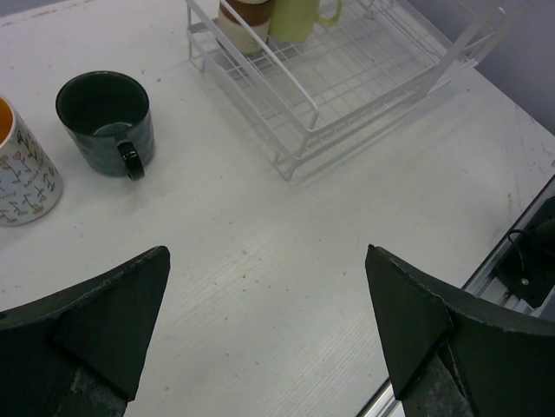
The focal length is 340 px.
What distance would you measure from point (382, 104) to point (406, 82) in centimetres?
12.8

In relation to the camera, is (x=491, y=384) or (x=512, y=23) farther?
(x=512, y=23)

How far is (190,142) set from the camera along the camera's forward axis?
17.84 inches

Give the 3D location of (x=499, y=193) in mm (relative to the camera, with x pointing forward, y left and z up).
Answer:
(531, -343, 28)

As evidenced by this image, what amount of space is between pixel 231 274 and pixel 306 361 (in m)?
0.126

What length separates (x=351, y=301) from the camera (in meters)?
0.404

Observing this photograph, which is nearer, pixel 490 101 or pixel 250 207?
pixel 250 207

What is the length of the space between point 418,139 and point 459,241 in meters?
0.177

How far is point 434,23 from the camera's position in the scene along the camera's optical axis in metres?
0.715

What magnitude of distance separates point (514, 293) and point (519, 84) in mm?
446

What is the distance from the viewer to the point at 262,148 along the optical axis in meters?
0.473

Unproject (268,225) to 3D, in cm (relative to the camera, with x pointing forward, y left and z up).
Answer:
(42.5, 1.8, -1.8)

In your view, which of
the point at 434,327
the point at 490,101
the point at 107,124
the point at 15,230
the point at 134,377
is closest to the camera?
the point at 434,327

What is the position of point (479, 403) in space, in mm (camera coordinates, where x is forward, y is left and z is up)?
(70, -41, -40)

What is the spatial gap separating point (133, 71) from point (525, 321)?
0.543 m

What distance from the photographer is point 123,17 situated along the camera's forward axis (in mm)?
526

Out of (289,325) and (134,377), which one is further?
(289,325)

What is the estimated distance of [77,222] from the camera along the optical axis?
377mm

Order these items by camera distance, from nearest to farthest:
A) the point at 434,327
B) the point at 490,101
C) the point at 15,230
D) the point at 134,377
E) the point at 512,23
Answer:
the point at 434,327
the point at 134,377
the point at 15,230
the point at 512,23
the point at 490,101

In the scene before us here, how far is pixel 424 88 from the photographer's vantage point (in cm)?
49.4

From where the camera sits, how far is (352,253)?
0.432m

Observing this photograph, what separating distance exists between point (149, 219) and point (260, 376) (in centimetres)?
21.5

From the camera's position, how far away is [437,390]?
0.088 m
